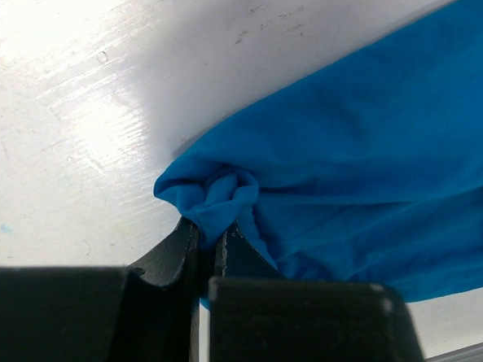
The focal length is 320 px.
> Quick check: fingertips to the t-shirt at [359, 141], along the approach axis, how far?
Roughly 21 mm
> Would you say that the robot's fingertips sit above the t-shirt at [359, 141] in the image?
No
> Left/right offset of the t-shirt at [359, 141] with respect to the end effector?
64 mm right
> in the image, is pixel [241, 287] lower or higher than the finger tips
Lower
